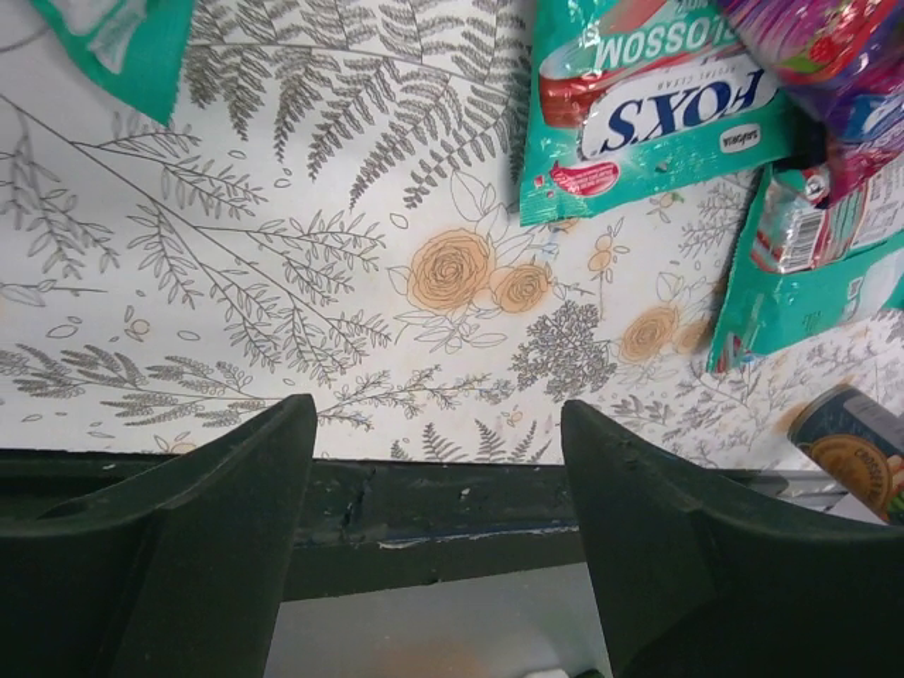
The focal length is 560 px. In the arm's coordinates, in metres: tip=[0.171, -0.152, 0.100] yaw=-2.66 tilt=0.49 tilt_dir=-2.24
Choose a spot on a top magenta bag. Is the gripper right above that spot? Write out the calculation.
Top magenta bag: pixel (834, 52)
Spot straight below the gripper: (337, 259)
Error right in the image ≈ 0.152 m
Error up in the image ≈ 0.070 m
Image right, in the arm's axes = (cos(yaw), sin(yaw)) = (cos(-2.66), sin(-2.66)) = (-0.886, -0.463)
Image up, in the arm's axes = (-sin(yaw), cos(yaw)) = (0.463, -0.886)
Move = error right × image right + error up × image up = 0.152 × (-0.886, -0.463) + 0.070 × (0.463, -0.886) = (-0.102, -0.132) m
Target = tip + move = (0.171, -0.152) + (-0.102, -0.132) = (0.069, -0.284) m
Distance to move = √((-0.102)² + (-0.132)²) = 0.167 m
Lined up (within 0.02 m)? 0.167 ≥ 0.02, so no
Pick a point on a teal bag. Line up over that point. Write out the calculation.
Teal bag: pixel (127, 43)
Spot straight below the gripper: (337, 259)
Error right in the image ≈ -0.048 m
Error up in the image ≈ 0.081 m
Image right, in the arm's axes = (cos(yaw), sin(yaw)) = (cos(-2.66), sin(-2.66)) = (-0.886, -0.463)
Image up, in the arm's axes = (-sin(yaw), cos(yaw)) = (0.463, -0.886)
Move = error right × image right + error up × image up = -0.048 × (-0.886, -0.463) + 0.081 × (0.463, -0.886) = (0.080, -0.050) m
Target = tip + move = (0.171, -0.152) + (0.080, -0.050) = (0.251, -0.202) m
Distance to move = √(0.080² + (-0.050)²) = 0.094 m
Already lined up (within 0.02 m)? 0.094 ≥ 0.02, so no
